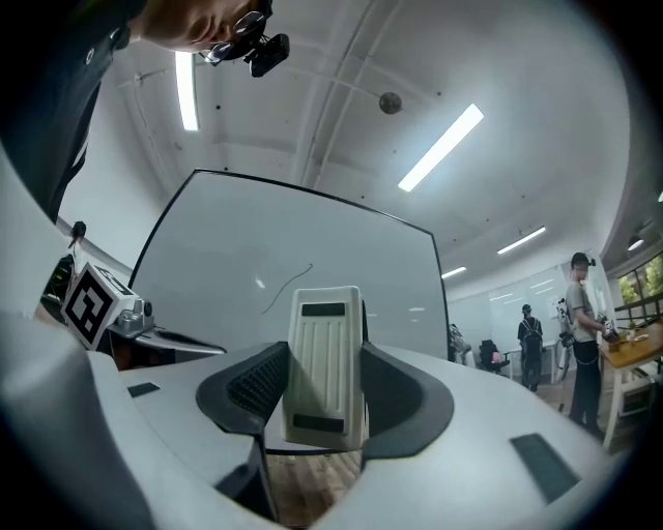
- Of the spot at pixel (377, 188) and the spot at pixel (303, 195), which sits deeper in the scene?
- the spot at pixel (377, 188)
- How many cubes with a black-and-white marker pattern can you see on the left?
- One.
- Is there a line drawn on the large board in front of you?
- Yes, there is a thin curved line drawn on the board.
- Is the spot at pixel (370, 293) nearer the camera than the white eraser near (326, 353) is? True or false?
- false
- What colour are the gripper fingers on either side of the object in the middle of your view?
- Black or dark grey.
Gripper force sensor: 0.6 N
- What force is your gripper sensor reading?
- 0.6 N.
